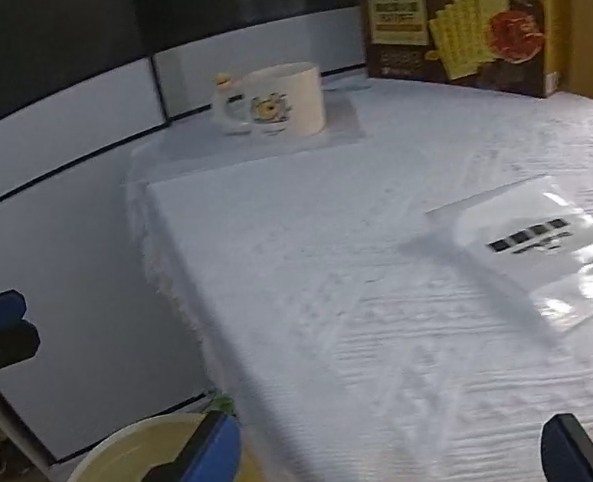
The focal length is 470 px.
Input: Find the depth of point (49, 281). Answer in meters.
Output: 0.805 meters
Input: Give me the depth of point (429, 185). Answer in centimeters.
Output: 40.0 centimeters
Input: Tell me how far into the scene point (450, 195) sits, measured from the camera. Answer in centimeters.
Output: 38.0 centimeters
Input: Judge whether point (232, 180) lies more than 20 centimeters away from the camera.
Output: Yes
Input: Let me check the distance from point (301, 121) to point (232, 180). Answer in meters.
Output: 0.125 meters
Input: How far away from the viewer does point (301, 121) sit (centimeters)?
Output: 55.8 centimeters
